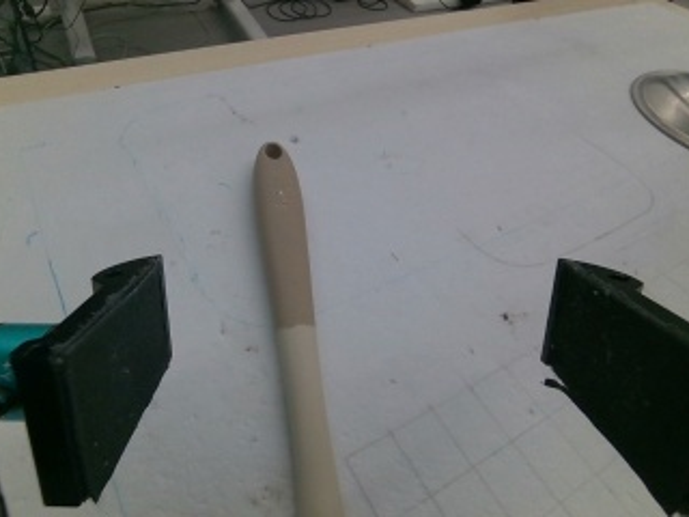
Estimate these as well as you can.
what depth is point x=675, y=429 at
0.070 metres, roughly.
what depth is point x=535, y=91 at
0.369 metres, roughly.
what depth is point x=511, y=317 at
0.219 metres, roughly.
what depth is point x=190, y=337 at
0.186 metres, roughly.
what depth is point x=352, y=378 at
0.186 metres, roughly.
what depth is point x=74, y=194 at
0.226 metres, roughly.
